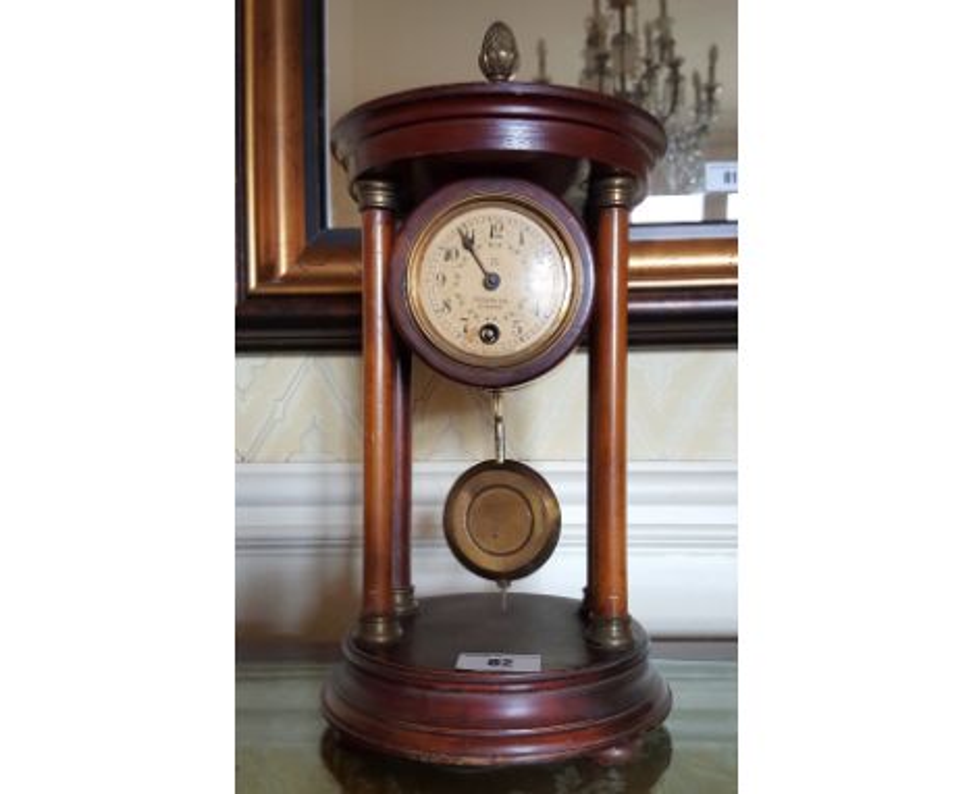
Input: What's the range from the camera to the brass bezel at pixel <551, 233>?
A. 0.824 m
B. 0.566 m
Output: B
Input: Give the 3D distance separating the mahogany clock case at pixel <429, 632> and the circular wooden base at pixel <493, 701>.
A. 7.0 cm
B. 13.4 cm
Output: A
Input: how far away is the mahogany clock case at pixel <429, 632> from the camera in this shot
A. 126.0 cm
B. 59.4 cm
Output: B
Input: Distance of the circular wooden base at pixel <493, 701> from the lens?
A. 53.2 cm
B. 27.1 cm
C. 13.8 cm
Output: A
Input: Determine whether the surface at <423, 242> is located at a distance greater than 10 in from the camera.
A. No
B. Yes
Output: B
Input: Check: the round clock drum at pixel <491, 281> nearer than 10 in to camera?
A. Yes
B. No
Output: B
